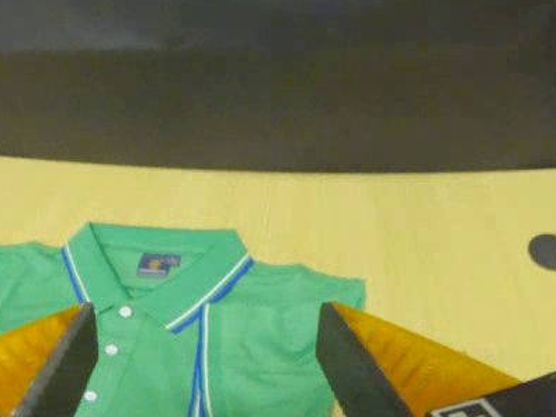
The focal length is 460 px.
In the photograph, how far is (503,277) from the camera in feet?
1.258

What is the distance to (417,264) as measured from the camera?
40.3 centimetres

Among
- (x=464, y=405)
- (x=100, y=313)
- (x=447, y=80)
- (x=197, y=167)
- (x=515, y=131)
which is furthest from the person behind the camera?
(x=197, y=167)

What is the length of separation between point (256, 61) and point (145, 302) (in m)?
0.260

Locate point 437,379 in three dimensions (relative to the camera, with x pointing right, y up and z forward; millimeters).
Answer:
(43, -53, 106)

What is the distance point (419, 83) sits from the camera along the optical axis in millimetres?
389

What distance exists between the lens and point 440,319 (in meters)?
0.356

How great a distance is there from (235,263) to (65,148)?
0.278 meters

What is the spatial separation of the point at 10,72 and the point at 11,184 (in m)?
0.161

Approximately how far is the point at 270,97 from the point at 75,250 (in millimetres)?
252

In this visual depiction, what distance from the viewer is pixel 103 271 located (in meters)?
0.379

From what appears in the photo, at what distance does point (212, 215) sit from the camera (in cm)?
45.8

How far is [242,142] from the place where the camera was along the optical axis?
46.8 centimetres

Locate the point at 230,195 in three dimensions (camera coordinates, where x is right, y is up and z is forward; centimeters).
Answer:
(-5.0, 1.5, 48.2)

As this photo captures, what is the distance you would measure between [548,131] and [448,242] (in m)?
0.180

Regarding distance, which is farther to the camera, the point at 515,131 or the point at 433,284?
the point at 515,131

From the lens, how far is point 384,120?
430mm

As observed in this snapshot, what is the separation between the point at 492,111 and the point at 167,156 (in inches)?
14.13

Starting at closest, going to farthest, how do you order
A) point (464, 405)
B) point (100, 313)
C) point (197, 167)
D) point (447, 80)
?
point (464, 405) < point (100, 313) < point (447, 80) < point (197, 167)

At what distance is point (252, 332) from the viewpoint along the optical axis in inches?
13.56

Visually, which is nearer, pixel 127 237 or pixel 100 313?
pixel 100 313

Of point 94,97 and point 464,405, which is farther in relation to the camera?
point 94,97

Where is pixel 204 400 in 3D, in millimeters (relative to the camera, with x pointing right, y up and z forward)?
(-46, -161, 295)
